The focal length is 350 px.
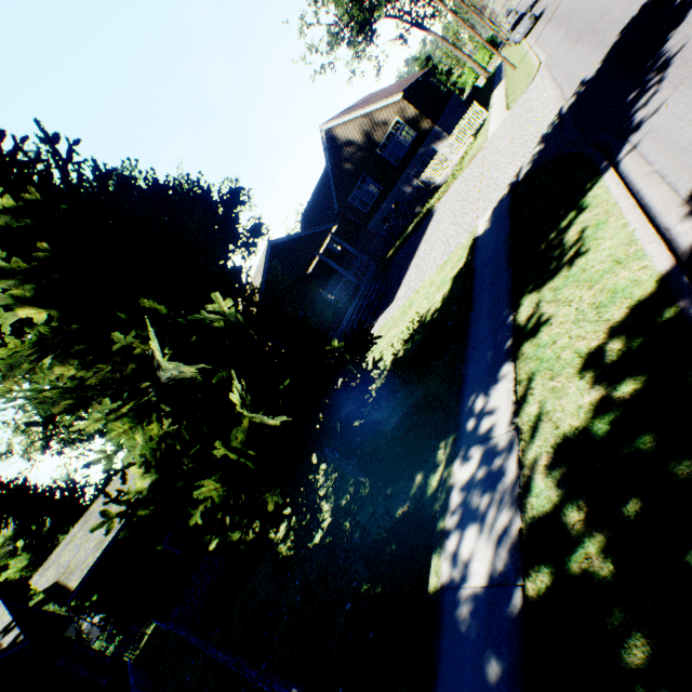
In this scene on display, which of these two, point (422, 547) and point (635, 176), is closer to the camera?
point (422, 547)

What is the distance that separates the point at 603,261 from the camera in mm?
4719

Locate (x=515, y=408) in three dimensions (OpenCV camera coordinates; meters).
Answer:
(2.25, 0.83, 4.61)

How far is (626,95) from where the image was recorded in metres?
7.12

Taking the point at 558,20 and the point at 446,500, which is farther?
the point at 558,20

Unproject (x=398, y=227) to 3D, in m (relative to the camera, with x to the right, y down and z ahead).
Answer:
(4.57, -10.32, 30.17)

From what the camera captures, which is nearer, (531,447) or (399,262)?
(531,447)

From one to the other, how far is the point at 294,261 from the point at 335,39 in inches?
1375

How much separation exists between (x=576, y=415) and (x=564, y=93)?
12109 mm

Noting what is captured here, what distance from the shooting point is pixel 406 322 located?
12039mm

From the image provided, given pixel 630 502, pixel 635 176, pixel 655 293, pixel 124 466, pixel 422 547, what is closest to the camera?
pixel 630 502

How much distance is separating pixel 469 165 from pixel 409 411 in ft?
53.5

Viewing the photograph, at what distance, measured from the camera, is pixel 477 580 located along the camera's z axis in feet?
11.9

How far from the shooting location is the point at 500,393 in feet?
16.6

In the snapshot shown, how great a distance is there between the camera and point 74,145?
260 inches

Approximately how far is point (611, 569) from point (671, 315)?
2447mm

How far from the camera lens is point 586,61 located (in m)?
10.9

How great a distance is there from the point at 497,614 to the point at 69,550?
1852cm

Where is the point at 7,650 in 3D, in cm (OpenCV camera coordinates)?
(-700, 628, 714)

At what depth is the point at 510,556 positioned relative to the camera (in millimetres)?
3447

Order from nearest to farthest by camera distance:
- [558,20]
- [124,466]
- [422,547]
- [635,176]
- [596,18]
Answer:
[422,547], [635,176], [124,466], [596,18], [558,20]

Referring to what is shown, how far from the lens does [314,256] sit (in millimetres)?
21797

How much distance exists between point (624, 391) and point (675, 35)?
825cm
